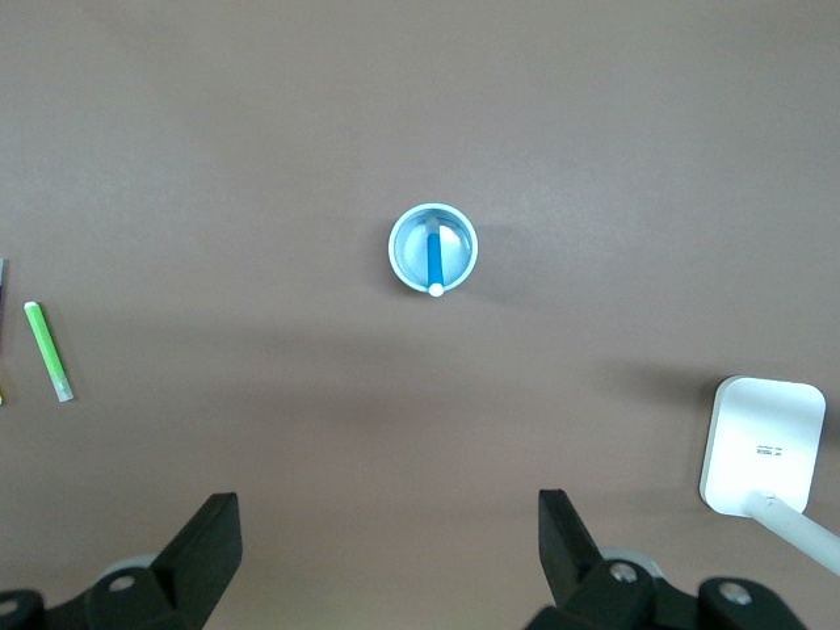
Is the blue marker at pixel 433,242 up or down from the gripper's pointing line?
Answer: up
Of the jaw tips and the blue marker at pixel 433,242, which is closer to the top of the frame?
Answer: the blue marker at pixel 433,242
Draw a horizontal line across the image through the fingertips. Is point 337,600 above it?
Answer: no
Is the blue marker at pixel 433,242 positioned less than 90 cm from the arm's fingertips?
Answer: yes
